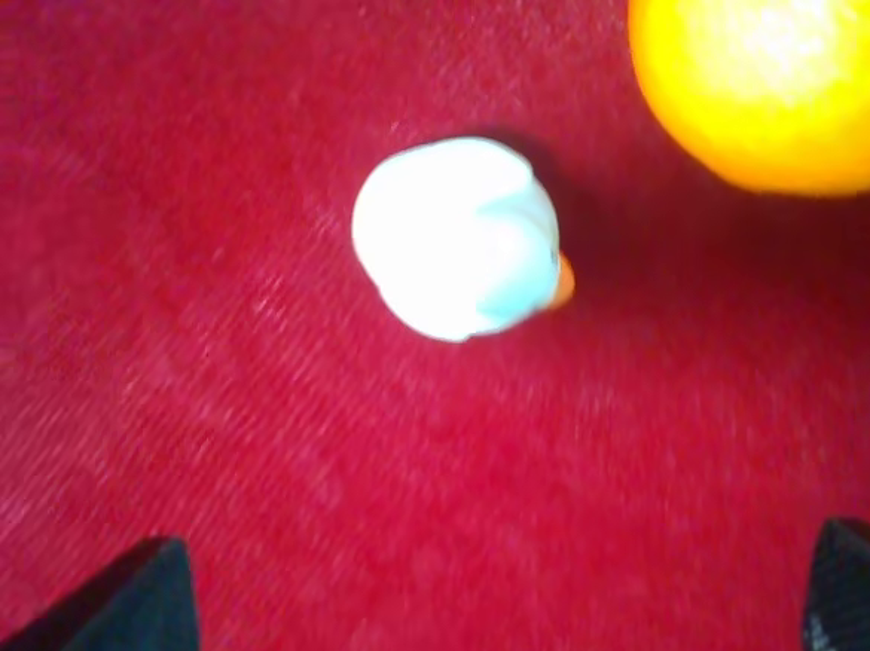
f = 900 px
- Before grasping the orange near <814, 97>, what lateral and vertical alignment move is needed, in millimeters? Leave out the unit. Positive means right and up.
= [55, 56]
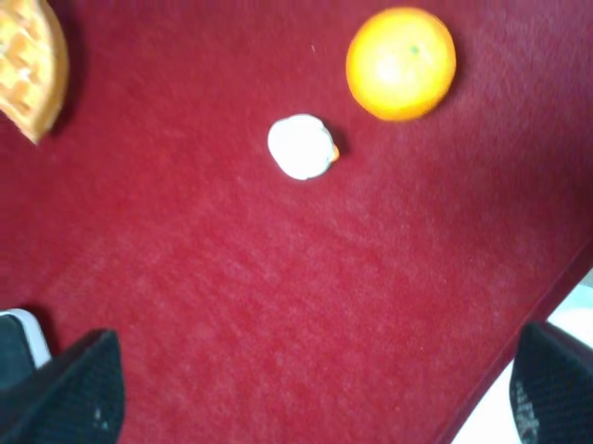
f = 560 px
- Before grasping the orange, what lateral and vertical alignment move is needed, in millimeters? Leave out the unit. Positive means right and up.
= [63, 31]
